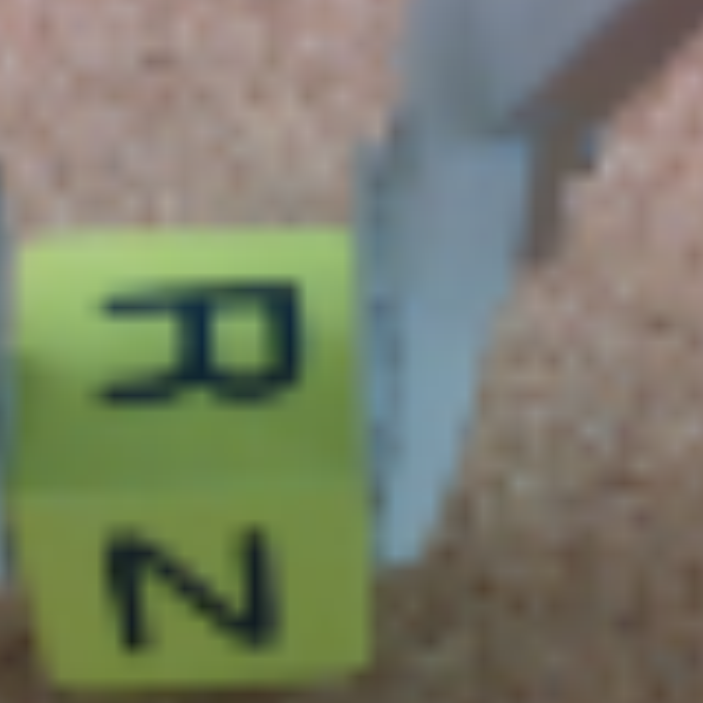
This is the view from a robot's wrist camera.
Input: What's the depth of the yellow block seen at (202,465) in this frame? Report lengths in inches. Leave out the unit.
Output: 7
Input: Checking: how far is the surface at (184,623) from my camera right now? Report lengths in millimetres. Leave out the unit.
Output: 190
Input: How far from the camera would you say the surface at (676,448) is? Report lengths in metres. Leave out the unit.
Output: 0.22
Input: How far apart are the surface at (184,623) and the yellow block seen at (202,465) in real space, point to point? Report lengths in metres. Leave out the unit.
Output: 0.02
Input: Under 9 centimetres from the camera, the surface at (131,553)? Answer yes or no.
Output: No.
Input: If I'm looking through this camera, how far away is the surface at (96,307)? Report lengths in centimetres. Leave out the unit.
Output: 19
